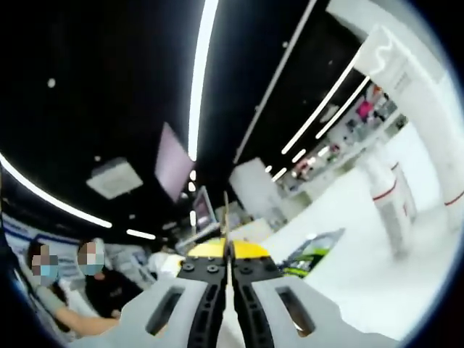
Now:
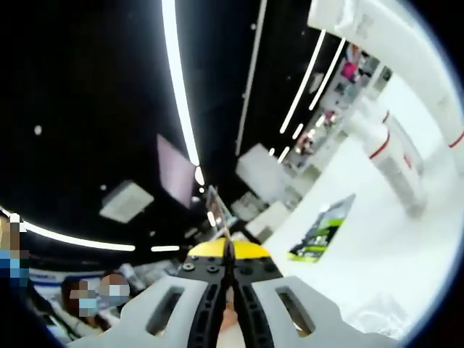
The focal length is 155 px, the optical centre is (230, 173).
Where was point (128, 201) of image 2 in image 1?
[117, 179]
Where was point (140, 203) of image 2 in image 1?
[128, 184]
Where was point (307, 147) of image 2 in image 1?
[303, 173]
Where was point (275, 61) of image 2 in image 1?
[296, 83]
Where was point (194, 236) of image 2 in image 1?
[172, 230]
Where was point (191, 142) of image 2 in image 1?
[194, 138]
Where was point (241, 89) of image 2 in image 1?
[255, 101]
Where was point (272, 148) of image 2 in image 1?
[270, 166]
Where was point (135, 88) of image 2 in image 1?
[156, 70]
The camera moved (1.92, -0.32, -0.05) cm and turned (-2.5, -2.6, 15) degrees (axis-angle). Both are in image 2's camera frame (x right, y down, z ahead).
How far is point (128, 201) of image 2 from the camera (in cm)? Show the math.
Same point in image 1: (117, 179)
Lens distortion: too large to triangulate
Estimated depth ~ 241.5 cm
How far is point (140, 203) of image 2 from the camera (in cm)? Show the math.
Same point in image 1: (128, 184)
Lens distortion: too large to triangulate
Estimated depth ~ 274.0 cm
